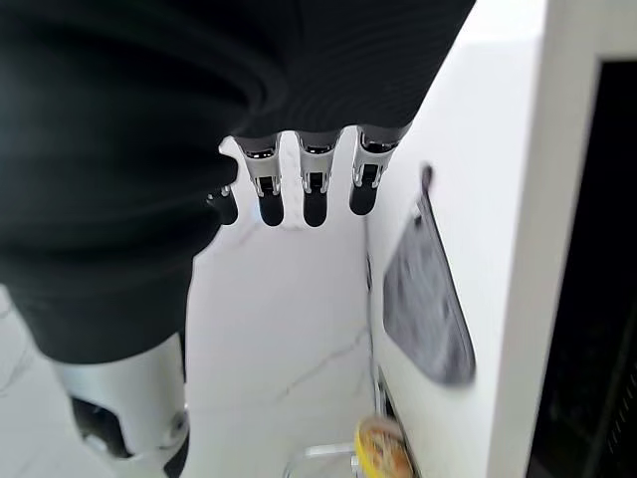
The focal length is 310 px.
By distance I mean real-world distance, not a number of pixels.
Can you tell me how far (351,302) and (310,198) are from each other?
2.179 ft

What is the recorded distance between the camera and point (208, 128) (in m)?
0.06

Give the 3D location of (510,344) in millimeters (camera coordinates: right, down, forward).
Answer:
(168, 73, 257)

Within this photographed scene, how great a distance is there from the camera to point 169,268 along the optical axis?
0.06 metres

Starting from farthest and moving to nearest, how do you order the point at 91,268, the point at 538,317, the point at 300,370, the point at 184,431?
the point at 300,370 > the point at 538,317 > the point at 184,431 > the point at 91,268

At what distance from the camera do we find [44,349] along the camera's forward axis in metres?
0.06

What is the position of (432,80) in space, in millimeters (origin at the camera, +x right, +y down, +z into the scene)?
(37, -49, 90)

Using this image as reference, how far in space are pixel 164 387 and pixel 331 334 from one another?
2.636 feet

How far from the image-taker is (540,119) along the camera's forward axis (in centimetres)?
20.2

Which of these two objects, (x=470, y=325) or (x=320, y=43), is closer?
(x=320, y=43)

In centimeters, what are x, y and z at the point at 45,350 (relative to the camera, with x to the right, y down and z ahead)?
(-5.1, 1.9, 6.2)

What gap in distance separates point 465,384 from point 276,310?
1.817 feet

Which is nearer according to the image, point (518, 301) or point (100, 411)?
point (100, 411)

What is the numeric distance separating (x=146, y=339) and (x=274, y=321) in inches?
31.19

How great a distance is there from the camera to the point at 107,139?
4.7 centimetres

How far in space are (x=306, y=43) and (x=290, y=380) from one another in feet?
3.05

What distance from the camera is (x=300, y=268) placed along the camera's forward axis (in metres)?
0.79

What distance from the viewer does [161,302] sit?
0.210 ft

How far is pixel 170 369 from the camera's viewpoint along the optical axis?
7.3cm

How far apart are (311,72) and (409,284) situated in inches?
17.48

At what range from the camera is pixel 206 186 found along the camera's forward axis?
0.209 ft

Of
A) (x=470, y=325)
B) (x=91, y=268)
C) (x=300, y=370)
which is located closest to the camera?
(x=91, y=268)

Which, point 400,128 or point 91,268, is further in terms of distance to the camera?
point 400,128
